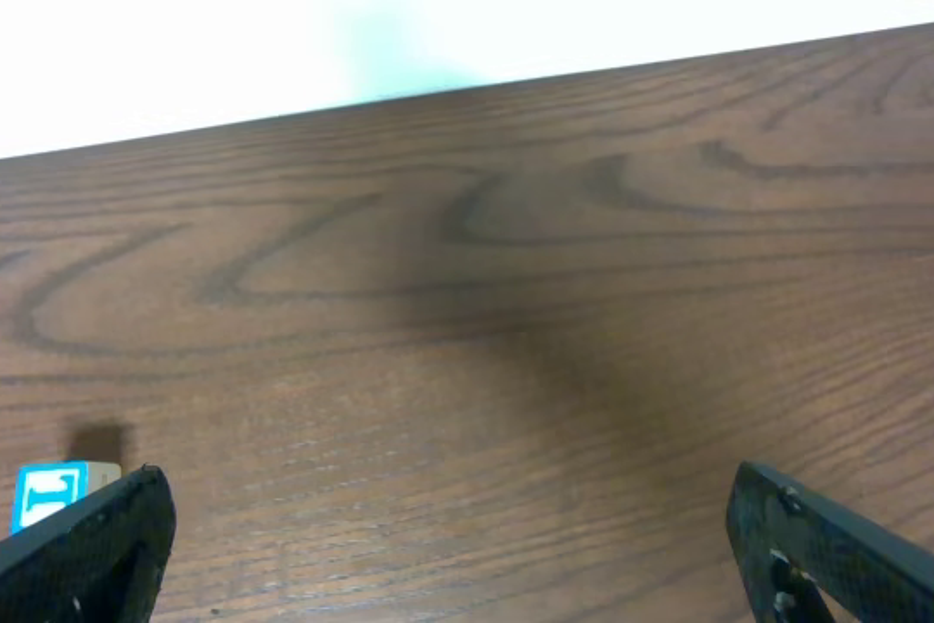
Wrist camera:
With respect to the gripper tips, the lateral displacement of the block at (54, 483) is one hundred sixty-nine millimetres left.
